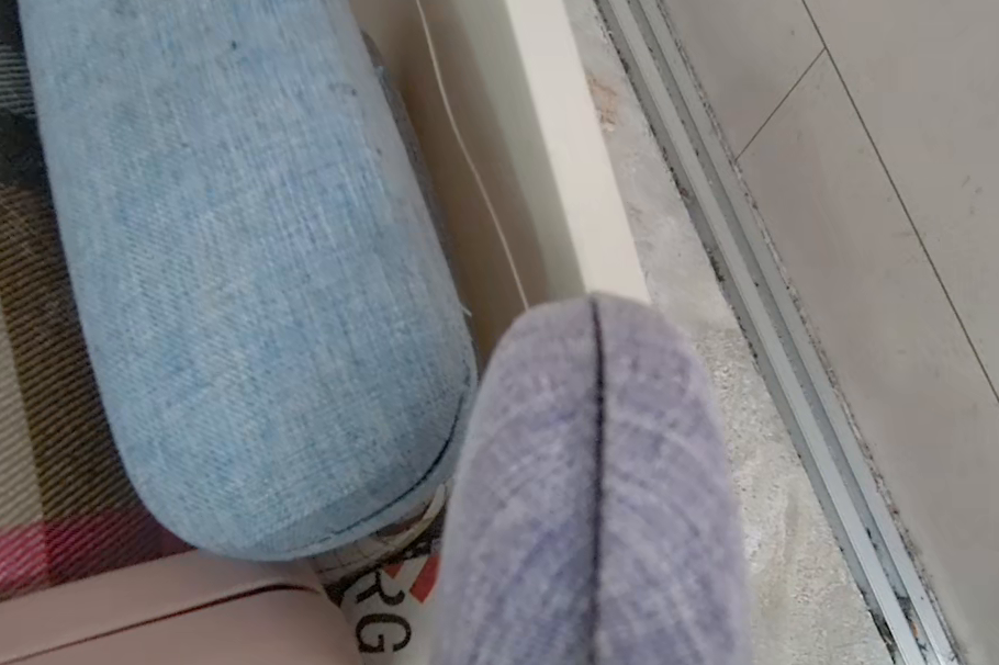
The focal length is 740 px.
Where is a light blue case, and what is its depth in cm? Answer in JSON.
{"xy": [276, 334], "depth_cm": 11.8}
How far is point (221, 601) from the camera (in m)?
0.13
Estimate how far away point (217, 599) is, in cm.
12.8
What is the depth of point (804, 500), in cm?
34.2
